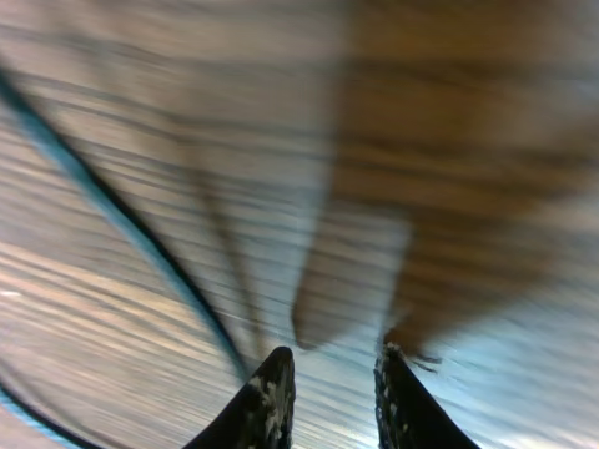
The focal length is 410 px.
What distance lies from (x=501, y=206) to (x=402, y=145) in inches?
0.75

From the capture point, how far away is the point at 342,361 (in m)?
0.10

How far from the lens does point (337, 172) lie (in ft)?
0.23

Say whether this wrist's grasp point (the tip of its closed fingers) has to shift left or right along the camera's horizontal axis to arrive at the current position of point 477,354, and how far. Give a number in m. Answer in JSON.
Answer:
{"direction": "right", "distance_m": 0.030}

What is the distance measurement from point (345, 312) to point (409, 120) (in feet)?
0.15

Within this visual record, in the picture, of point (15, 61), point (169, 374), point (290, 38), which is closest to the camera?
point (290, 38)

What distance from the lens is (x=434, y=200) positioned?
6.7cm

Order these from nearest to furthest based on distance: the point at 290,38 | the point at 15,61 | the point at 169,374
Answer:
the point at 290,38 → the point at 15,61 → the point at 169,374

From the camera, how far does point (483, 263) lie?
7.1cm

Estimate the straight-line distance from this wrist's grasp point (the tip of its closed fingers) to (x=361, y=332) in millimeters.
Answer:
12

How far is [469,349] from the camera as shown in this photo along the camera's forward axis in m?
0.08

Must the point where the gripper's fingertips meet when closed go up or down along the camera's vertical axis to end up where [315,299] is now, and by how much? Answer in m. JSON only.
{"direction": "up", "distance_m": 0.017}

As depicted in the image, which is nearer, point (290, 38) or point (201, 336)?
point (290, 38)

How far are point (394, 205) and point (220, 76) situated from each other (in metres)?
0.04

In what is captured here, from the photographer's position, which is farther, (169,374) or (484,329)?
(169,374)

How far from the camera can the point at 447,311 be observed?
79 mm

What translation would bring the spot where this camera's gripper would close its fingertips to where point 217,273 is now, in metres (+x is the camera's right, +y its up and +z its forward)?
(-0.027, 0.023, 0.001)

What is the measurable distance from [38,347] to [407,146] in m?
0.15

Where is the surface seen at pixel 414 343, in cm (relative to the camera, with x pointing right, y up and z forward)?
(2.5, -2.6, 8.7)

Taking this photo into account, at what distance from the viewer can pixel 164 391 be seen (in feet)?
0.45

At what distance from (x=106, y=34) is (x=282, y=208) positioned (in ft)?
0.14

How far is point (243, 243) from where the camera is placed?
88 millimetres

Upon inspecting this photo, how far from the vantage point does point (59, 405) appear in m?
0.17

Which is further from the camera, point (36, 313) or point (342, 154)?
point (36, 313)

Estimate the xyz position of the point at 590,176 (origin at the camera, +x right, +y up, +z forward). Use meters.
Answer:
(0.044, 0.007, 0.056)

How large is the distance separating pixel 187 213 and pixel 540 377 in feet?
0.27

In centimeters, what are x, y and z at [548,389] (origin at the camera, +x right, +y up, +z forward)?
(5.3, -3.6, 8.2)
